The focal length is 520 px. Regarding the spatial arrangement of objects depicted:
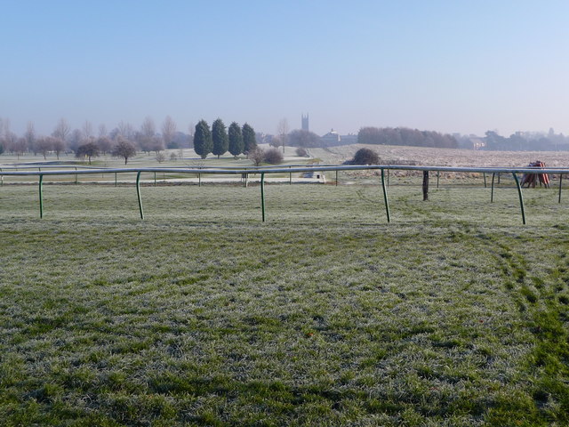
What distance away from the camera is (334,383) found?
3768 mm

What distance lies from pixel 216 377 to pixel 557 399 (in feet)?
7.80

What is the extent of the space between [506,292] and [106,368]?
443 cm

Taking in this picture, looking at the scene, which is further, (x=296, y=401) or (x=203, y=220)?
(x=203, y=220)

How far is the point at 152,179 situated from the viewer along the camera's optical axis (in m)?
37.4

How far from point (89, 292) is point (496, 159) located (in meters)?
78.3

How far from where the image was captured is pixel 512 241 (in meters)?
9.10

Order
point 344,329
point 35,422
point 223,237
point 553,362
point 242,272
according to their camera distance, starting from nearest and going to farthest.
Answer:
1. point 35,422
2. point 553,362
3. point 344,329
4. point 242,272
5. point 223,237

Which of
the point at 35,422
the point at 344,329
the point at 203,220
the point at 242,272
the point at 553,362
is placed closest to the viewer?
the point at 35,422

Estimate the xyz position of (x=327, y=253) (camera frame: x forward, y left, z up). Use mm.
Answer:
(8422, -697, -640)

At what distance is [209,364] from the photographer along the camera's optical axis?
13.5ft

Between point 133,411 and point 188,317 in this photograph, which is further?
point 188,317

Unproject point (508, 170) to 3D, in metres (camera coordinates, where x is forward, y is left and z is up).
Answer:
(11.38, -4.89, 0.94)

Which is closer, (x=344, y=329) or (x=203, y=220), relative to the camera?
(x=344, y=329)

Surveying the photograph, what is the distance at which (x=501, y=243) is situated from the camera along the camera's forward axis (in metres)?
8.93

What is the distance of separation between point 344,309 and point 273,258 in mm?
2785

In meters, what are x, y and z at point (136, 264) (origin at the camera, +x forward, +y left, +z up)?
(7.71, 2.19, -0.76)

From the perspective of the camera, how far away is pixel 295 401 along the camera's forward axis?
11.6ft

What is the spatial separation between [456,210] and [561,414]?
11999mm

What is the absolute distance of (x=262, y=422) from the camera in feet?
10.7

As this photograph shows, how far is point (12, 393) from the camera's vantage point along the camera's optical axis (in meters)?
3.65

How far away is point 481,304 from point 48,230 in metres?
8.62

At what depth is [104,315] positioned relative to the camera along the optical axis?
17.5 feet
